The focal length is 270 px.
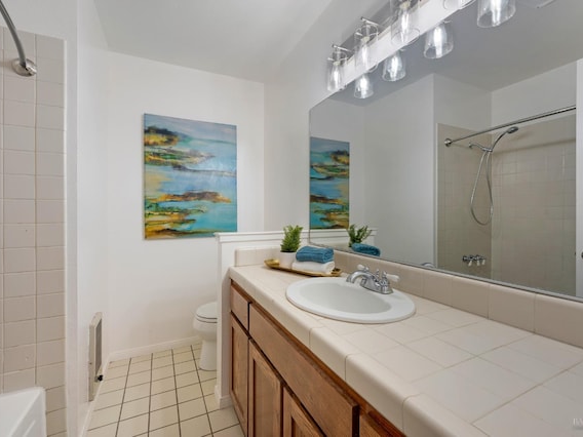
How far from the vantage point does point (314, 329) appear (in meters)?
0.71

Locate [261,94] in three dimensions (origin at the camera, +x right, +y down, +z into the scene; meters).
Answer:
(-0.30, -1.21, 2.60)

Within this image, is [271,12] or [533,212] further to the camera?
[271,12]

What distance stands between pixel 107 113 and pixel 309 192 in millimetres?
1659

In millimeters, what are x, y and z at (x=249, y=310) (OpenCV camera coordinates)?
(-187, 408, 1175)

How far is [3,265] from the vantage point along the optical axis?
111 centimetres

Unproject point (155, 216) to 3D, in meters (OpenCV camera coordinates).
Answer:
(-1.13, -0.01, 2.15)

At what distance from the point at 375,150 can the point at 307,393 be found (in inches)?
43.9

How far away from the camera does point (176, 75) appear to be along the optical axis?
2.24 meters

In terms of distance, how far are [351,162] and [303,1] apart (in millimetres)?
1032

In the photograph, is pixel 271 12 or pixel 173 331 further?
pixel 173 331

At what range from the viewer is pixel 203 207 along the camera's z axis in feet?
7.59

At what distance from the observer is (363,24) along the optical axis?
1365mm

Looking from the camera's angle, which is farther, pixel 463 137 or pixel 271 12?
pixel 271 12

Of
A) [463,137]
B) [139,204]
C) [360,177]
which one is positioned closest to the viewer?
[463,137]

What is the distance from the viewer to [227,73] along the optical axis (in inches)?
94.4

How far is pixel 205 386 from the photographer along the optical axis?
175cm

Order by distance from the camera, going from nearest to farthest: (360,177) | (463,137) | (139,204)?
1. (463,137)
2. (360,177)
3. (139,204)

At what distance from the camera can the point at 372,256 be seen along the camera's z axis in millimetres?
1331

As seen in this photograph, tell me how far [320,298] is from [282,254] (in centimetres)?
34

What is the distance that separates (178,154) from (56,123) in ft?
3.45

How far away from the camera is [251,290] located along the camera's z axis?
115cm

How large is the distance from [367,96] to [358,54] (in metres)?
0.23
